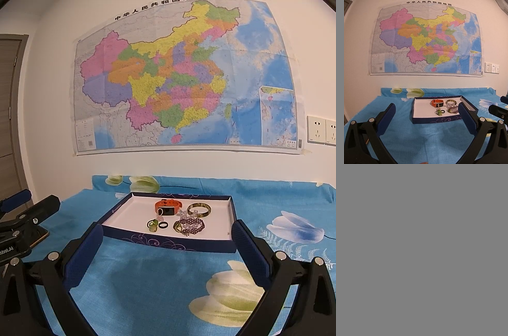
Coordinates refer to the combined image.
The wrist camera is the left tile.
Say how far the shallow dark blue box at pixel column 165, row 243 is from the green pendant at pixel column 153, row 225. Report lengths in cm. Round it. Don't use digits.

Seven centimetres.

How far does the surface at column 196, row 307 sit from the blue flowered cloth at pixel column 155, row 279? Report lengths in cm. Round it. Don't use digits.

Eight centimetres.

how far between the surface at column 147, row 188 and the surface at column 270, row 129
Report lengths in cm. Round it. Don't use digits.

Forty-seven centimetres.

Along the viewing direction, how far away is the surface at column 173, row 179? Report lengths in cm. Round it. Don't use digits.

Fifty-four centimetres.

